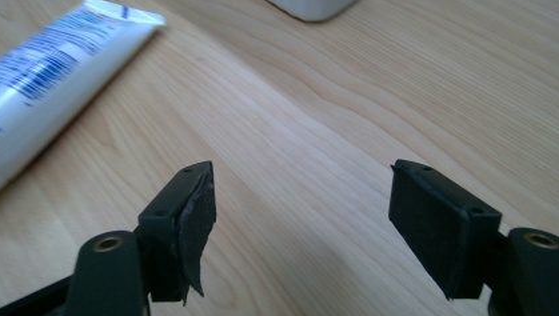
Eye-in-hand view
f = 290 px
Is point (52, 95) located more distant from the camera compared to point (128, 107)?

no

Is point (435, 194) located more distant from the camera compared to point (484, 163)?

no

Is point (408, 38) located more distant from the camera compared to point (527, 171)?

yes

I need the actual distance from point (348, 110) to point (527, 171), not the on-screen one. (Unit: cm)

They're about 9.9 centimetres apart.

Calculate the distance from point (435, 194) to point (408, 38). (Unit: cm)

That's roughly 16.2 centimetres.

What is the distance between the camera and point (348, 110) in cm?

Depth: 17.0 centimetres.

